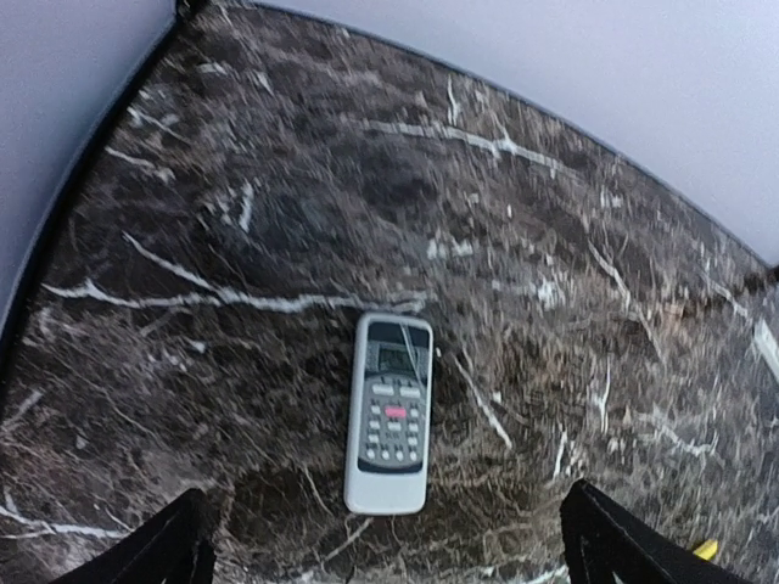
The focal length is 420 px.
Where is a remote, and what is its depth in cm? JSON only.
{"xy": [387, 443], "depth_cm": 25.7}
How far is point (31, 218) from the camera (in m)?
0.238
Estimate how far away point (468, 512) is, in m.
0.274
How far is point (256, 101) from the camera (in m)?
0.326
